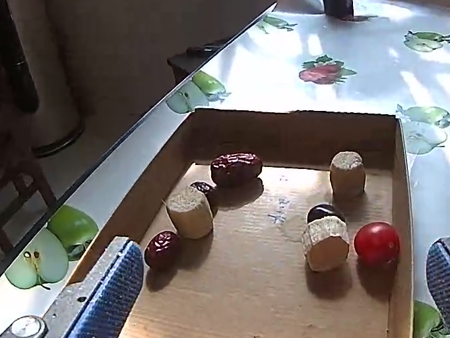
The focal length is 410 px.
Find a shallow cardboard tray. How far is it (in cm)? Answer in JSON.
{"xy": [398, 279], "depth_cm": 23.6}
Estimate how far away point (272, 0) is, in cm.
146.1
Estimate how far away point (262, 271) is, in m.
0.267
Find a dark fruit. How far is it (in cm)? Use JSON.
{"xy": [325, 213], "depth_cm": 28.2}
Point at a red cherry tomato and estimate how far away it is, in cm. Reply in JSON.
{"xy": [377, 243], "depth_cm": 25.0}
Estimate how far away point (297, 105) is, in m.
0.463
